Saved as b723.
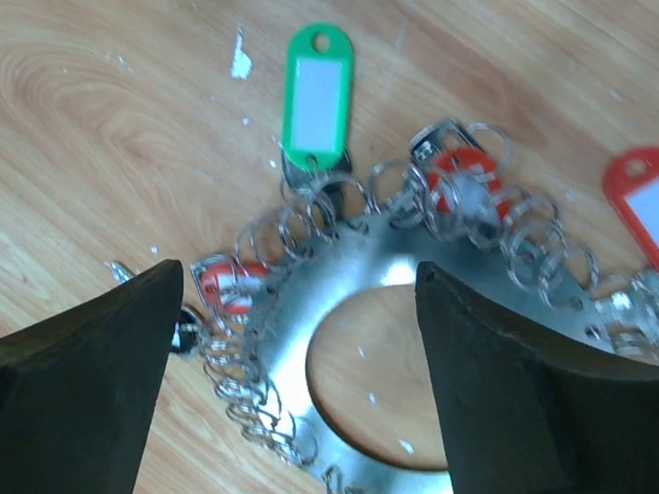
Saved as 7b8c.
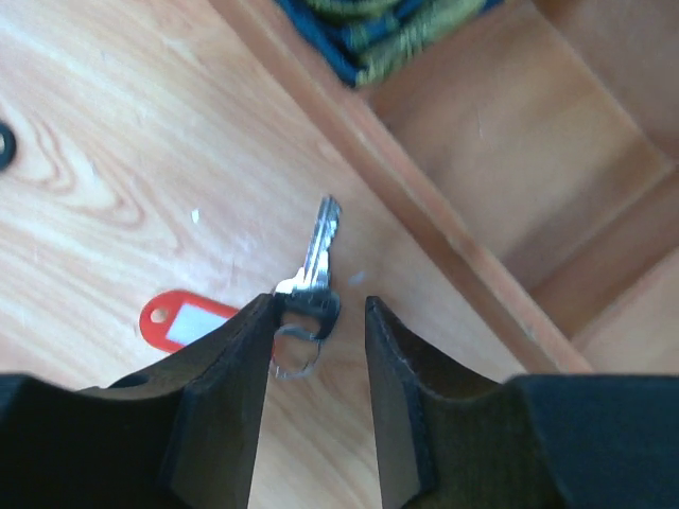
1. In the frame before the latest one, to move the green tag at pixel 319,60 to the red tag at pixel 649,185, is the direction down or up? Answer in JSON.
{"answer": "down"}
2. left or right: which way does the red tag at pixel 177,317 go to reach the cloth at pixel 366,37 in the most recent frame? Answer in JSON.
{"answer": "right"}
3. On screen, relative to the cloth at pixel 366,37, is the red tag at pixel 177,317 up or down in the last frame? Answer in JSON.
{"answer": "down"}
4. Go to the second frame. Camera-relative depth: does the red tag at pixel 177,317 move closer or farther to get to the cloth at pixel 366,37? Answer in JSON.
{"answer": "closer"}
